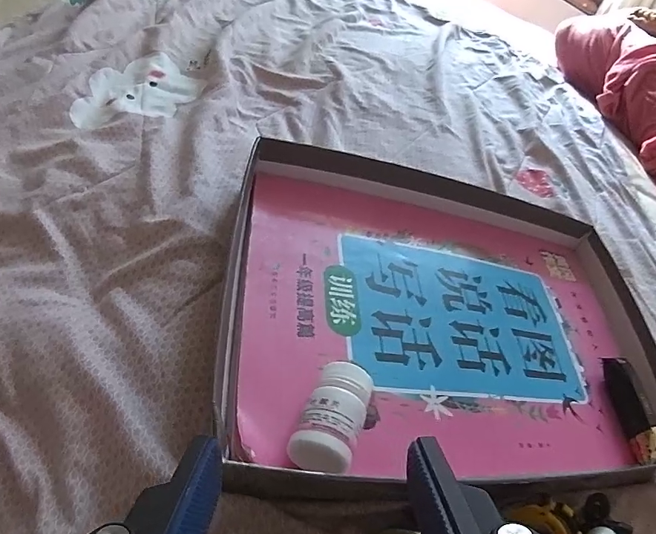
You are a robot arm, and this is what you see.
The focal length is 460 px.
The estimated depth of pixel (506,116) from the camera is 577 millimetres.
The distance from the camera to pixel (216,469) comes out to 106 millimetres.
Of pixel (385,187) and pixel (58,449), the camera is farther from pixel (385,187).
The vector from pixel (288,445) to pixel (228,407) has a length of 31 millimetres.
In this image, the depth of pixel (228,407) is roughly 185 millimetres.
